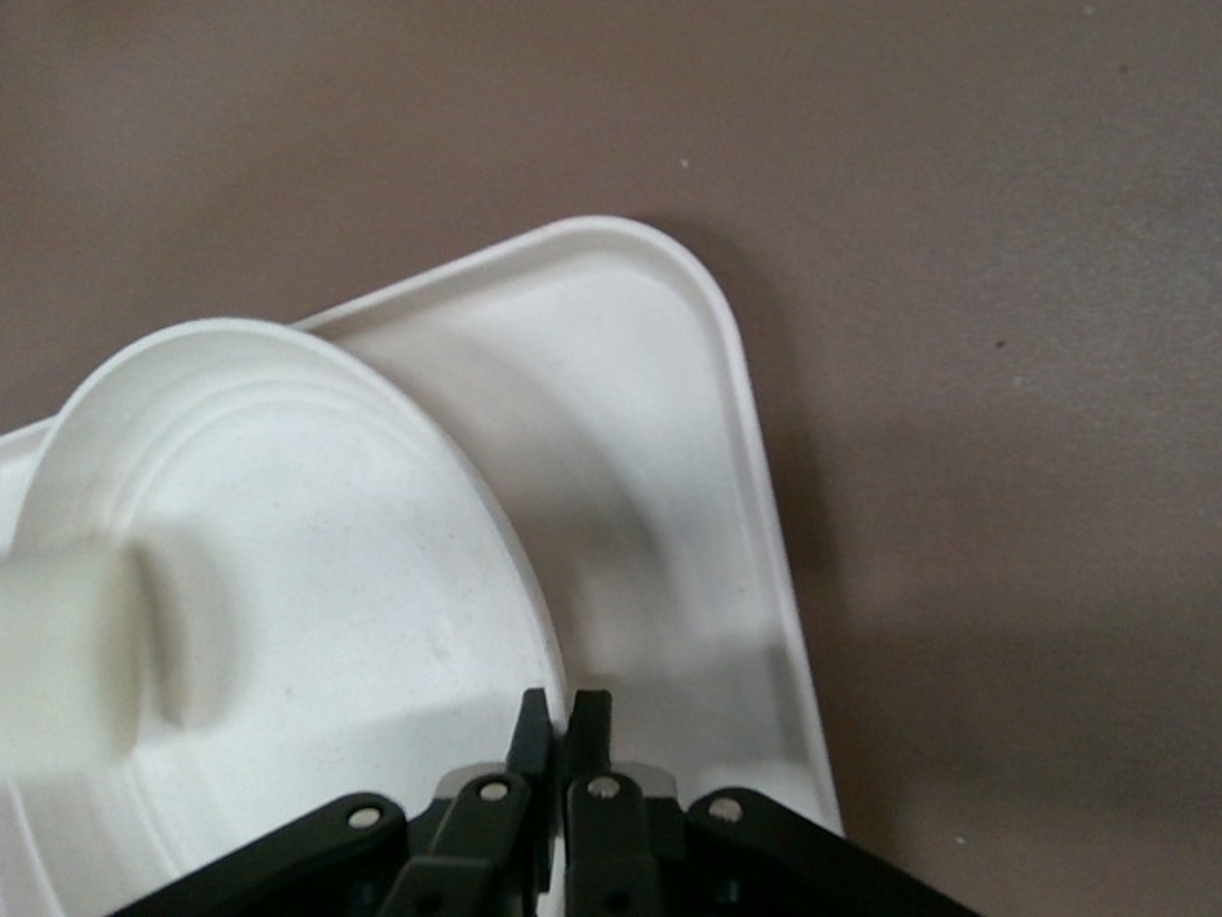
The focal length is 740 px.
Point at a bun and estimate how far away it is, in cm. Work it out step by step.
Location: (67, 661)
Edge pixels: (76, 541), (76, 772)
Span in the image = 772 − 541 = 231 px
True span ≈ 6.2 cm
Depth = focal length × true span / span in the image = 740 × 6.2 / 231 = 19.9 cm
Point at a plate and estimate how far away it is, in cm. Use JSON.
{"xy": [323, 574], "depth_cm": 19.0}
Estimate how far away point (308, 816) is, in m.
0.110
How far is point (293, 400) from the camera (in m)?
0.185
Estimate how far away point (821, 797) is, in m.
0.150
